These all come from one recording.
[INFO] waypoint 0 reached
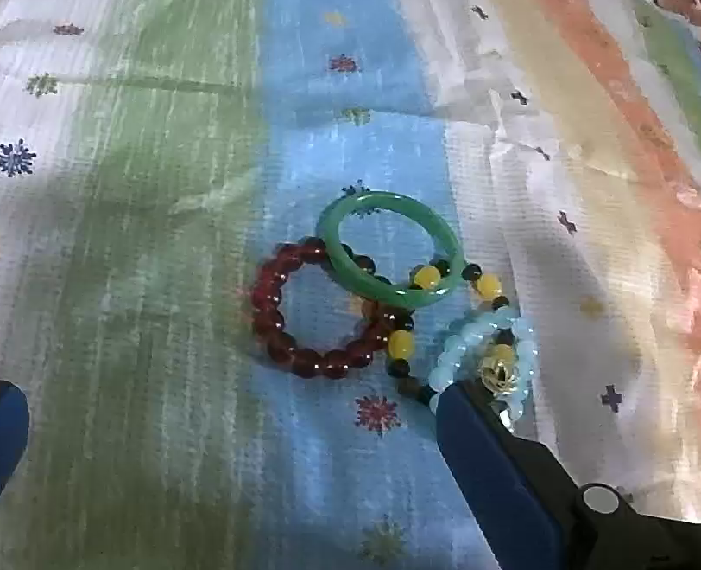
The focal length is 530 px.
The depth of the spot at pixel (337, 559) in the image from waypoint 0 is 0.20 meters.
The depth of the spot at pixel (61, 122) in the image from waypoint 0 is 0.25 meters.
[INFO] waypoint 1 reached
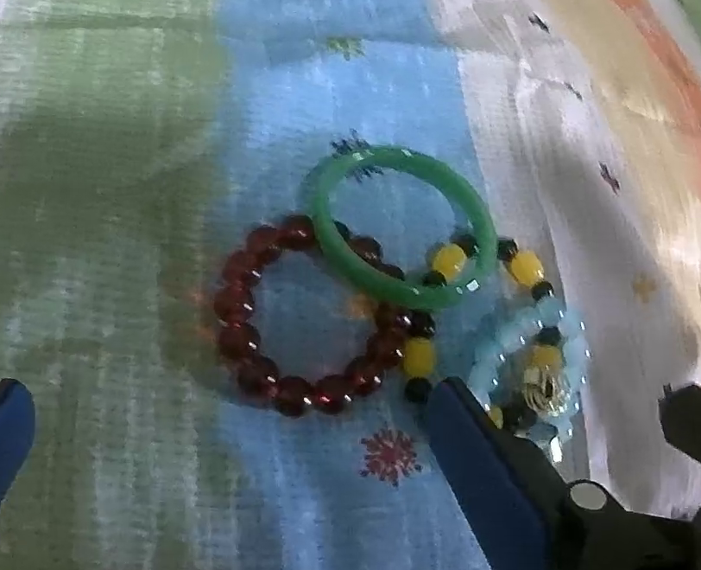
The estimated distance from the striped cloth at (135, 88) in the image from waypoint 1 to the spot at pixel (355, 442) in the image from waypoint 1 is 0.16 meters.
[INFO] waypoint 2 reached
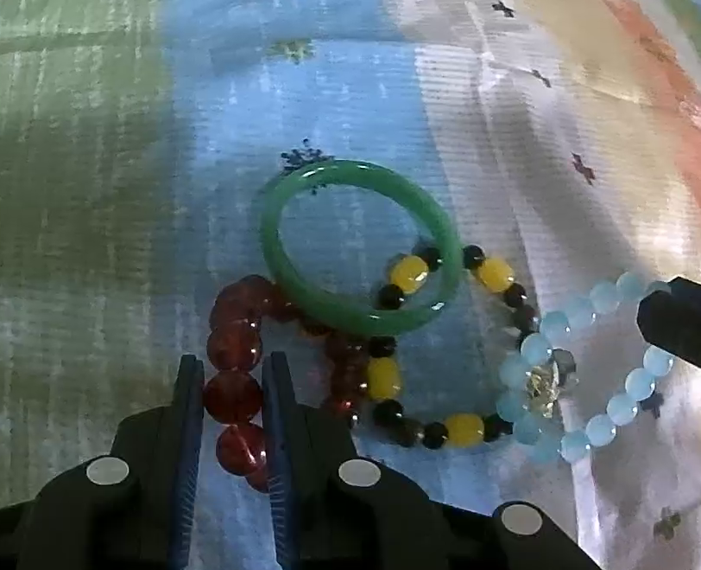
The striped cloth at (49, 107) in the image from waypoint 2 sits 0.17 meters from the camera.
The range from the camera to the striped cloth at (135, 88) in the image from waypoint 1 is 0.19 meters.
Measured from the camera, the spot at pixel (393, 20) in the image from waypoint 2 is 0.25 meters away.
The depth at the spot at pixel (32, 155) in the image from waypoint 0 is 0.23 meters.
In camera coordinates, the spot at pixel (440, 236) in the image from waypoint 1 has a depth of 0.21 meters.
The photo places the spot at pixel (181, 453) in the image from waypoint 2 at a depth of 0.08 meters.
